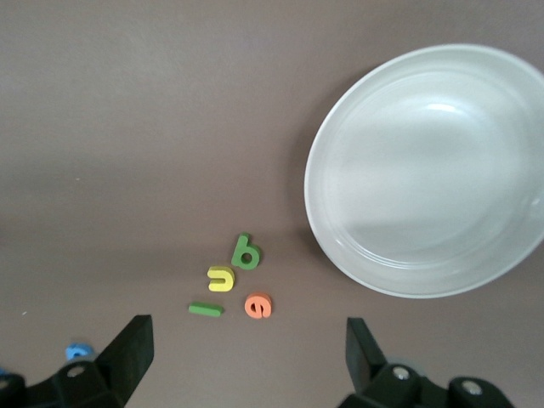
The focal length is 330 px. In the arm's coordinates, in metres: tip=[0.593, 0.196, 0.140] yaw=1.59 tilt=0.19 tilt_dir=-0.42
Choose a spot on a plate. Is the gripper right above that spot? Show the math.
Plate: pixel (426, 170)
Spot straight below the gripper: (273, 227)
Offset right in the image ≈ 0.127 m
Offset up in the image ≈ 0.054 m
Image right, in the arm's axes = (cos(yaw), sin(yaw)) = (cos(1.59), sin(1.59)) = (-0.019, 1.000)
Image up, in the arm's axes = (-sin(yaw), cos(yaw)) = (-1.000, -0.019)
Move = offset right × image right + offset up × image up = 0.127 × (-0.019, 1.000) + 0.054 × (-1.000, -0.019) = (-0.056, 0.126) m
Goal = tip + move = (0.593, 0.196) + (-0.056, 0.126) = (0.537, 0.322) m
Distance to move = √((-0.056)² + 0.126²) = 0.138 m
Lined up (within 0.02 m)? 0.138 ≥ 0.02, so no
